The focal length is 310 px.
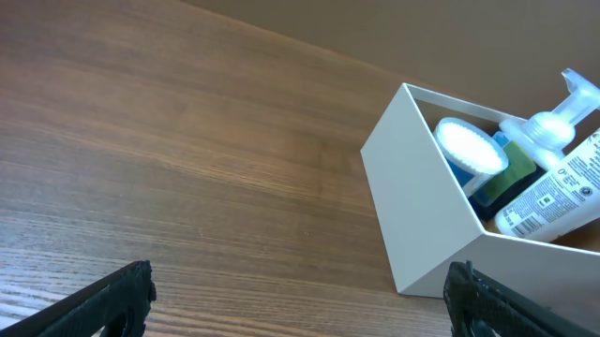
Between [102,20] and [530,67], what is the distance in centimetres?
75.0

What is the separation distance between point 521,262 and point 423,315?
89 mm

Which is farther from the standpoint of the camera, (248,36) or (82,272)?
(248,36)

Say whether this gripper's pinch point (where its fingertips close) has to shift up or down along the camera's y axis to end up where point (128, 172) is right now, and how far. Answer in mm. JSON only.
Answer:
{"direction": "up", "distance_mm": 31}

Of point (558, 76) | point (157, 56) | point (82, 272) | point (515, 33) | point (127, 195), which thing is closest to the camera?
point (82, 272)

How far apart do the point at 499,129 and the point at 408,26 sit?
28.6 centimetres

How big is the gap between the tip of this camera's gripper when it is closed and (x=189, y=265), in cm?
15.8

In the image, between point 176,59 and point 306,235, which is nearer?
point 306,235

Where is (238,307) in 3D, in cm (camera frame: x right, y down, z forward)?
(-4.5, 9.8, 21.6)

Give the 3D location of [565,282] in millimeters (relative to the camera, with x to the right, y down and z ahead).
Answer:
(215, 92, 245)

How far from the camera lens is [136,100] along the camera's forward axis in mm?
324

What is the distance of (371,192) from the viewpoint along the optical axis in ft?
1.122

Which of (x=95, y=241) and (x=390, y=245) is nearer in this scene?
(x=95, y=241)

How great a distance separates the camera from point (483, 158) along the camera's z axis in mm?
306

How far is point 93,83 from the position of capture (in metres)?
0.320

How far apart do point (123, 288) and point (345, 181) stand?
0.280m

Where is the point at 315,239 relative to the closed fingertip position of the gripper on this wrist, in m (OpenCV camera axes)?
(0.014, 0.030, 0.181)

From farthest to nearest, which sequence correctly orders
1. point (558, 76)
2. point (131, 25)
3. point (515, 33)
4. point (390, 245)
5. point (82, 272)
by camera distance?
point (558, 76)
point (515, 33)
point (131, 25)
point (390, 245)
point (82, 272)

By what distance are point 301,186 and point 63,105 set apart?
0.243 meters

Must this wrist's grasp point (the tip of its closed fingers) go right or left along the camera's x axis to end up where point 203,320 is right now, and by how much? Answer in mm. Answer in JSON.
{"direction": "left", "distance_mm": 64}

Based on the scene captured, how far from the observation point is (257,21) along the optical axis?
54.7 cm

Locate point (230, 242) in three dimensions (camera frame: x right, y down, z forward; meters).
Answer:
(-0.058, 0.060, 0.247)

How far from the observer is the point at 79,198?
0.759 feet

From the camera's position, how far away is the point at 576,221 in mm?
274

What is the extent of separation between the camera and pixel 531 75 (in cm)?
61.0

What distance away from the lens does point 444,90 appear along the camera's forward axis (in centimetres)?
63.0

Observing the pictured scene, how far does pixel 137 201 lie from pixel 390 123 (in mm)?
256
